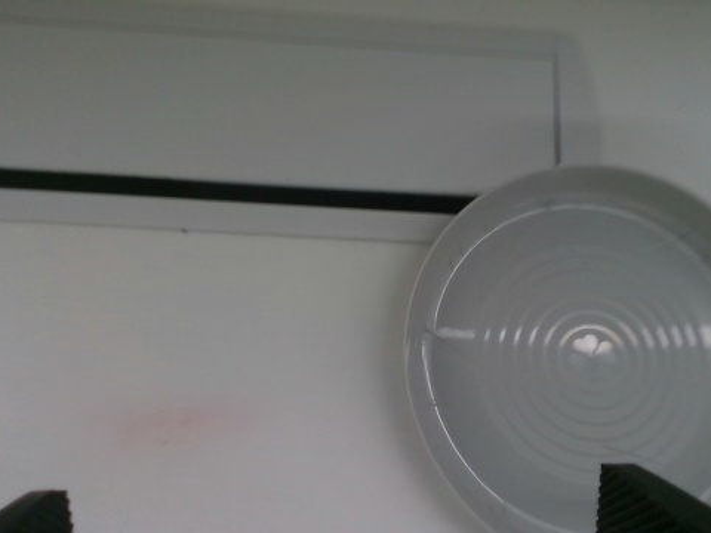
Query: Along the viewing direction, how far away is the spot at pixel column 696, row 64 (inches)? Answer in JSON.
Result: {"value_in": 14.6}
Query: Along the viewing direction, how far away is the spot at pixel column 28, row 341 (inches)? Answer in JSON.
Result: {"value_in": 13.1}
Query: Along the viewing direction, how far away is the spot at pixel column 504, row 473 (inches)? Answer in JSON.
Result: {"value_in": 12.3}
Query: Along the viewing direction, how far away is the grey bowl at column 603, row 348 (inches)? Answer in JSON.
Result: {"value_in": 13.0}
